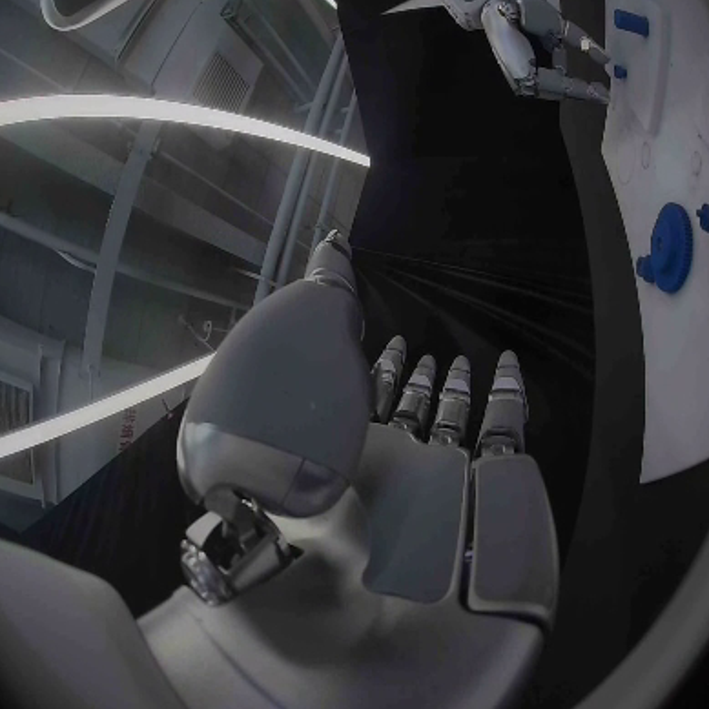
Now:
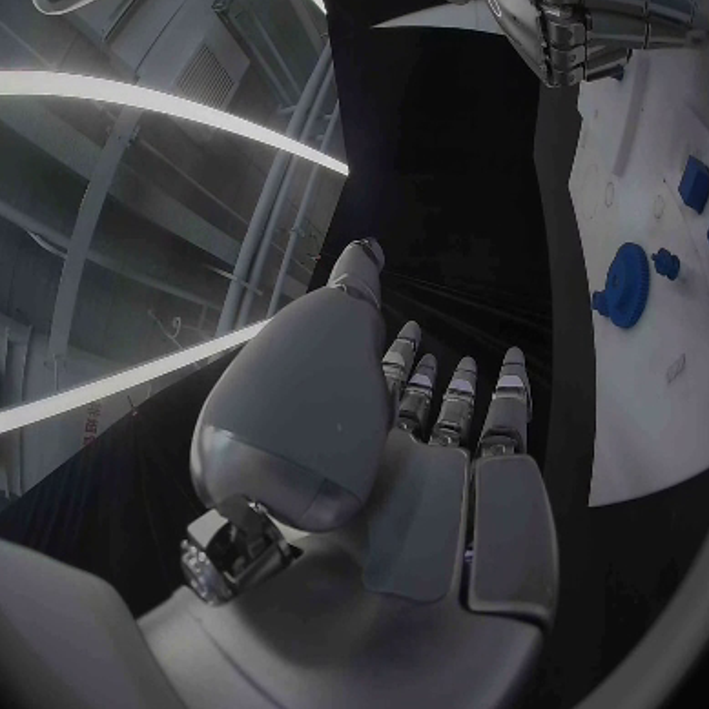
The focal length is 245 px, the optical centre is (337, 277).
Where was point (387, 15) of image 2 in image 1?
[397, 0]
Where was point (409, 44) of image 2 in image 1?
[421, 27]
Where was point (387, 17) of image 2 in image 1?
[397, 2]
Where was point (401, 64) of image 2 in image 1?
[416, 48]
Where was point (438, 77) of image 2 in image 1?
[454, 57]
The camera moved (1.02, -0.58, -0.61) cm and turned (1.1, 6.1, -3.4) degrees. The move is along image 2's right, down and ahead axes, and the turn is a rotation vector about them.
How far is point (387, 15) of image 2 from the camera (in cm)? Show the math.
Match in image 1: (397, 0)
Lens distortion: too large to triangulate
Depth by eye ≈ 93.1 cm
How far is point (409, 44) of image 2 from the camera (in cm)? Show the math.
Match in image 1: (421, 27)
Lens distortion: too large to triangulate
Depth by eye ≈ 99.1 cm
